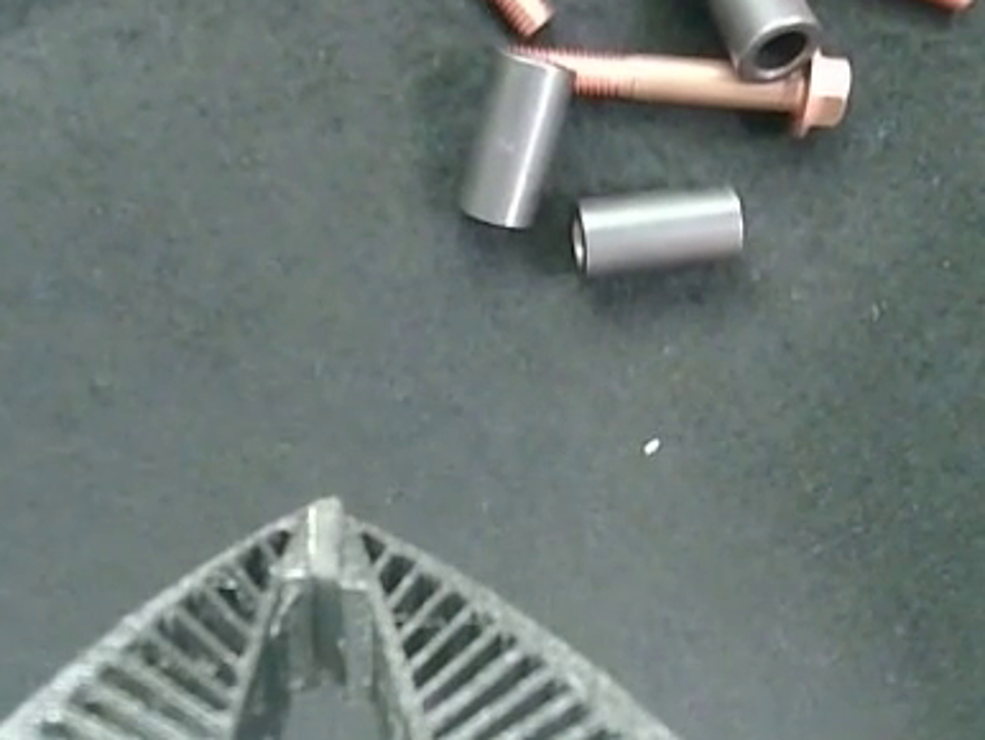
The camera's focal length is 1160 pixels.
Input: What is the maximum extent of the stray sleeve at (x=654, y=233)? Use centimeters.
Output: 3.7
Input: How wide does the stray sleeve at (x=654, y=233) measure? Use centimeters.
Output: 1.5
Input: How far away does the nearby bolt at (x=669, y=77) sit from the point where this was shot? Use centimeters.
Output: 24.4
